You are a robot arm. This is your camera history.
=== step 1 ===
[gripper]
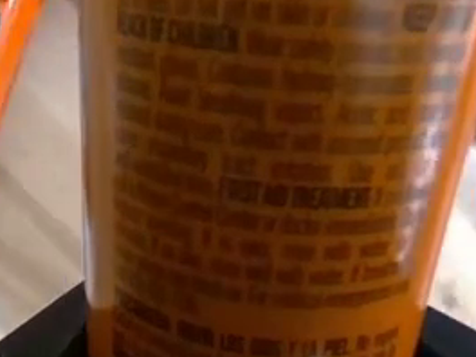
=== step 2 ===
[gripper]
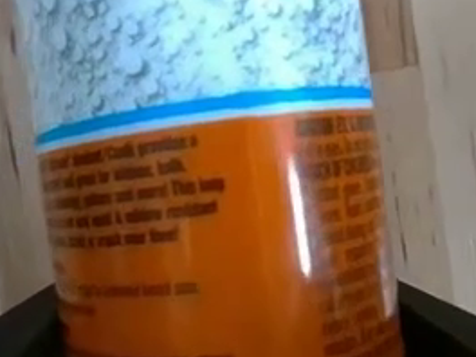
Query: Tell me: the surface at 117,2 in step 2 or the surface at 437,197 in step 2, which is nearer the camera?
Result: surface at 117,2 in step 2
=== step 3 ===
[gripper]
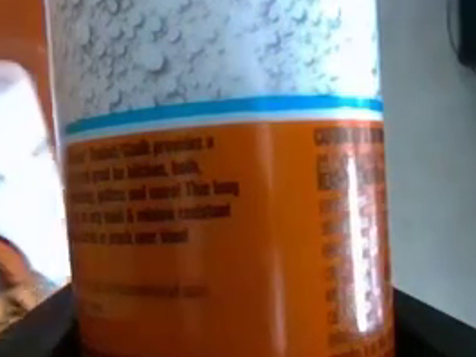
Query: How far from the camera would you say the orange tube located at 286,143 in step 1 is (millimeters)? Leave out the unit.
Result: 55
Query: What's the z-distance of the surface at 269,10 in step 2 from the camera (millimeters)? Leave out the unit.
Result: 73
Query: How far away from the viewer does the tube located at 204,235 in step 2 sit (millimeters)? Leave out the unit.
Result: 71
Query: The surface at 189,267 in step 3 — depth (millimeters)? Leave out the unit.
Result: 69
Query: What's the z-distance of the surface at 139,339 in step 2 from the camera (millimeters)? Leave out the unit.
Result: 73
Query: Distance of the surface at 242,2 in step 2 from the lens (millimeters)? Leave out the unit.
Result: 72
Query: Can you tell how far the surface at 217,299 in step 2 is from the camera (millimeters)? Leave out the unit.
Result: 71
